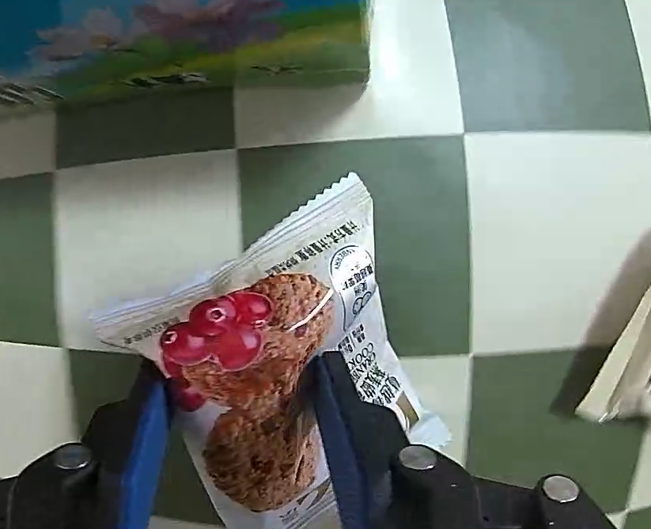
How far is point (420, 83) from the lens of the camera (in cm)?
15.6

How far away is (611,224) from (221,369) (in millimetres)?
138

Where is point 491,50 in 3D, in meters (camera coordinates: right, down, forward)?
(0.060, -0.073, 0.152)

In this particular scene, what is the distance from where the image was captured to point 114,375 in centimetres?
17.7

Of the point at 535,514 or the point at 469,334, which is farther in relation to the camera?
the point at 469,334

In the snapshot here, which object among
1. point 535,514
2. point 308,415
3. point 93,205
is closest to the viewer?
point 535,514

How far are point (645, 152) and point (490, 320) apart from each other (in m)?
0.086

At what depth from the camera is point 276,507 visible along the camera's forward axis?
0.129m

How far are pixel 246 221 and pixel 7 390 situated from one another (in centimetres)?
14.0

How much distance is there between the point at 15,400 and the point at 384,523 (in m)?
0.189

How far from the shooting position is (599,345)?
156mm

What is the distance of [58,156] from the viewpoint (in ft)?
0.565

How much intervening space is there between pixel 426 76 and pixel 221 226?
0.291 ft

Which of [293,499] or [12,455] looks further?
[12,455]

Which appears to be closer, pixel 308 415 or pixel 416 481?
pixel 416 481

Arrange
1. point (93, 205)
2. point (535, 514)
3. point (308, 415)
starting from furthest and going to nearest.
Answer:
point (93, 205) → point (308, 415) → point (535, 514)

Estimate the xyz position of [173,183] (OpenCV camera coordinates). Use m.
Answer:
(-0.054, -0.029, 0.168)

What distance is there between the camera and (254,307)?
12.0 centimetres

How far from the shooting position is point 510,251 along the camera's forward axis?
0.157 m

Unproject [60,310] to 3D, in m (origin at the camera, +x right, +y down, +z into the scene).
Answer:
(-0.107, 0.020, 0.177)

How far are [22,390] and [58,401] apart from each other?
0.021 metres

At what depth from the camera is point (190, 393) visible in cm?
11.5

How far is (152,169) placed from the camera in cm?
16.9
